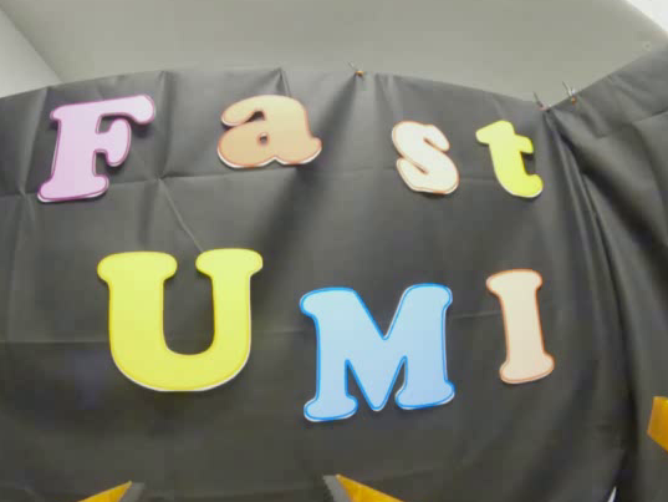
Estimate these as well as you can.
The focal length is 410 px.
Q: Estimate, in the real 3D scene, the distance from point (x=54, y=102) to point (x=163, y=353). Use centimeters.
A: 89 centimeters
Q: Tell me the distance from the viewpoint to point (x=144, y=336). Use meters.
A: 0.75 meters
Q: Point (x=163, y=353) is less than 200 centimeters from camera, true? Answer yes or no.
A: Yes
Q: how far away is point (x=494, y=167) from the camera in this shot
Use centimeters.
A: 113 centimeters
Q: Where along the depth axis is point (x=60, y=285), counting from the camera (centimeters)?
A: 74 centimeters
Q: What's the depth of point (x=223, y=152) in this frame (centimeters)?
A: 95 centimeters
